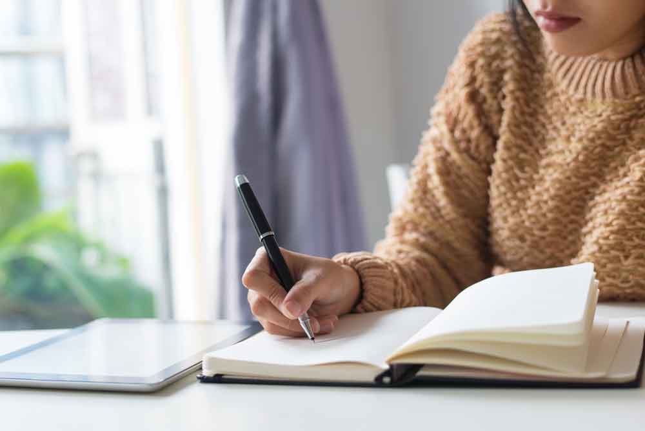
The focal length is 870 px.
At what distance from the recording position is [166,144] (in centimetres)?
236

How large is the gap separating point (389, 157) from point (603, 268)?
61.9 inches

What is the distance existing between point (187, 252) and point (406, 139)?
2.43 ft

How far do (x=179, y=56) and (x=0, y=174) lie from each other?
168 cm

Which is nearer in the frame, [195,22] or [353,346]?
[353,346]

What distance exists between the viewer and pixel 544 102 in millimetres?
1202

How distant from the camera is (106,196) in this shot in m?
3.32

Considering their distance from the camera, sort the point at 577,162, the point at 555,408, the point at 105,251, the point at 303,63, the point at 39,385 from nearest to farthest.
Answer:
the point at 555,408
the point at 39,385
the point at 577,162
the point at 303,63
the point at 105,251

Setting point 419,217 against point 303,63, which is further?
point 303,63

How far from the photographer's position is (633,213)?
1.07m

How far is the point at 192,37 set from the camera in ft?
7.47

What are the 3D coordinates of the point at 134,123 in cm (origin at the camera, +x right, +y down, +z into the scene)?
(-57, -28, 263)

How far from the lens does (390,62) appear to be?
102 inches

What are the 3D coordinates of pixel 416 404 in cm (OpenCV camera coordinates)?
(7, 14, 62)

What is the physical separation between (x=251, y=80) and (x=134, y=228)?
4.31ft

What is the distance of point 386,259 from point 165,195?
1.46 metres

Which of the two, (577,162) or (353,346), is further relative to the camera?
(577,162)

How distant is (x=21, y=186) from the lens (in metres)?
3.66

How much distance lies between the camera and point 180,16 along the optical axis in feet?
7.39

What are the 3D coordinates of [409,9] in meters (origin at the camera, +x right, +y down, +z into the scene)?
(0.25, -0.60, 2.53)

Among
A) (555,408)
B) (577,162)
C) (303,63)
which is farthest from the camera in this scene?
(303,63)

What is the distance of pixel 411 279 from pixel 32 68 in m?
2.96

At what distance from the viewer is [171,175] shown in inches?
92.3
